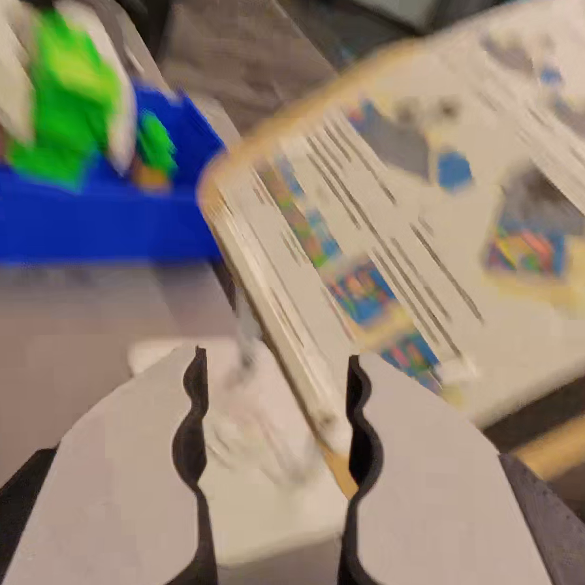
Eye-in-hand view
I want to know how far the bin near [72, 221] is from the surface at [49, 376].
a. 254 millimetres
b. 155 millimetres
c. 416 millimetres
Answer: b
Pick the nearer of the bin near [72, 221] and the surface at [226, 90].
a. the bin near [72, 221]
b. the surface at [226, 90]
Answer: a
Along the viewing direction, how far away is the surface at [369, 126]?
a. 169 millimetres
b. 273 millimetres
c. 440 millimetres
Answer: c
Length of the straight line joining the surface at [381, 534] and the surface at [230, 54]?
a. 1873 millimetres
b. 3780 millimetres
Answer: b
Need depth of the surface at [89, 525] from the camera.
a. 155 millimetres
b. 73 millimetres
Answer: b
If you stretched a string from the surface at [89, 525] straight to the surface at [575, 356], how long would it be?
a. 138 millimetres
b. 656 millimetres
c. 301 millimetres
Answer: c
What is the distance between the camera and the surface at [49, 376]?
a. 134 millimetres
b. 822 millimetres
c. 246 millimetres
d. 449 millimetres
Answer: d
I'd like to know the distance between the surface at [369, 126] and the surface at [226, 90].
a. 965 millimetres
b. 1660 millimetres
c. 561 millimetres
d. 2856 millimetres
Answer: d
